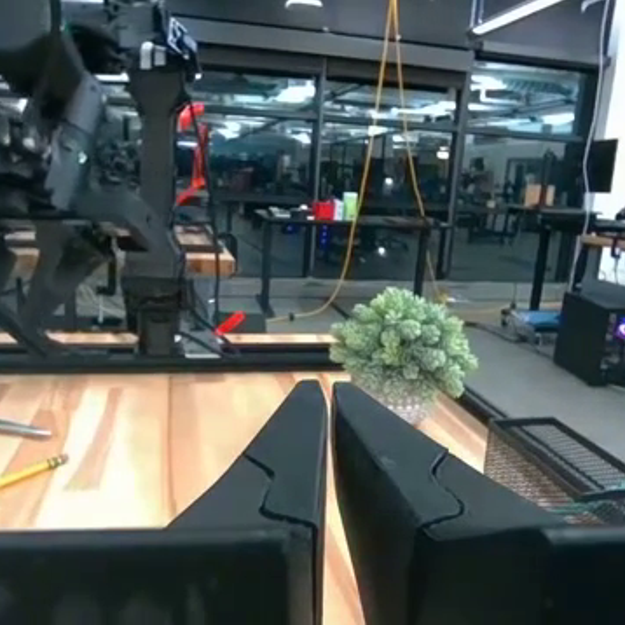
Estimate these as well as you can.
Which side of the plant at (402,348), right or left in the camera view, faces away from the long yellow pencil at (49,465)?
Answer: right
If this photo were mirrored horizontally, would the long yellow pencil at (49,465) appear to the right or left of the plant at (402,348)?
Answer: right
